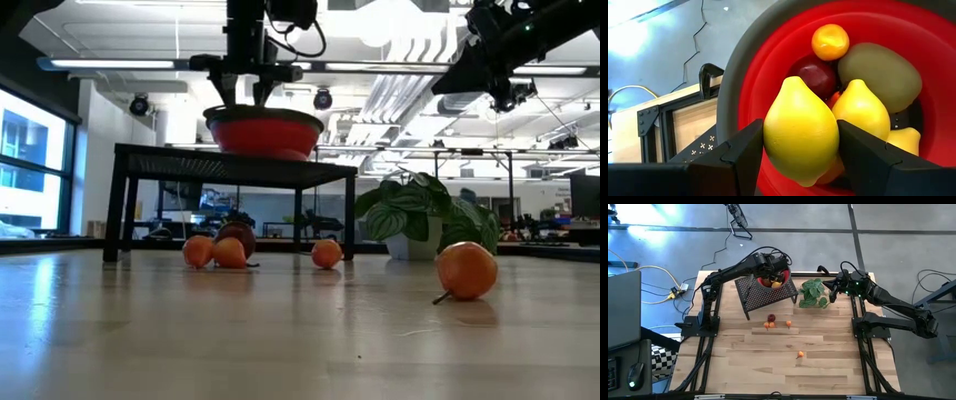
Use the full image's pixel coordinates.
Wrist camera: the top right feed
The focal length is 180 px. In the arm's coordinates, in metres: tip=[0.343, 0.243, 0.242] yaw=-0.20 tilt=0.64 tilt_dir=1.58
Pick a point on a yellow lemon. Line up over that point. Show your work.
Yellow lemon: at (801, 131)
Where the gripper would land: (799, 130)
Gap right in the image ~ 0.003 m
Gap up in the image ~ -0.003 m
Image right, in the arm's axes = (cos(yaw), sin(yaw)) = (cos(-0.20), sin(-0.20)) = (0.980, -0.199)
Image up, in the arm's axes = (-sin(yaw), cos(yaw)) = (0.199, 0.980)
Move = gap right * image right + gap up * image up = 0.003 * (0.980, -0.199) + (-0.003) * (0.199, 0.980) = (0.002, -0.004) m
New position = tip + move = (0.343, 0.243) + (0.002, -0.004) = (0.345, 0.239) m
Distance to move = sqrt(0.002**2 + (-0.004)**2) = 0.004 m
Lined up to begin with (within 0.02 m)? 0.004 < 0.02, so yes
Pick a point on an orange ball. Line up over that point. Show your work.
Orange ball: at (830, 41)
Where the gripper would land: (799, 130)
Gap right in the image ~ 0.027 m
Gap up in the image ~ 0.074 m
Image right, in the arm's axes = (cos(yaw), sin(yaw)) = (cos(-0.20), sin(-0.20)) = (0.980, -0.199)
Image up, in the arm's axes = (-sin(yaw), cos(yaw)) = (0.199, 0.980)
Move = gap right * image right + gap up * image up = 0.027 * (0.980, -0.199) + 0.074 * (0.199, 0.980) = (0.041, 0.067) m
New position = tip + move = (0.343, 0.243) + (0.041, 0.067) = (0.384, 0.310) m
Distance to move = sqrt(0.041**2 + 0.067**2) = 0.079 m
Lined up to begin with (within 0.02 m)? 0.079 >= 0.02, so no
